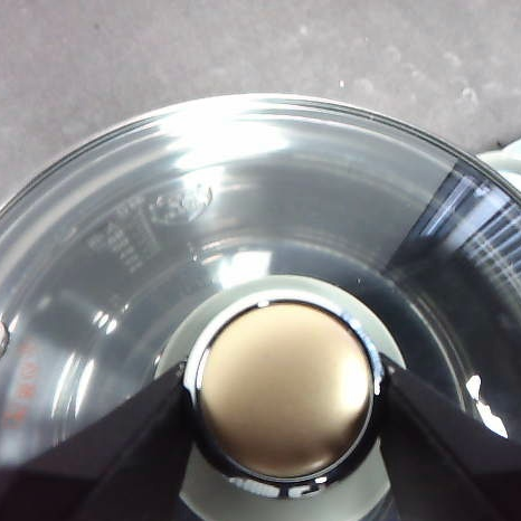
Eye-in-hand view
the round knob measured width (meters) = 0.035
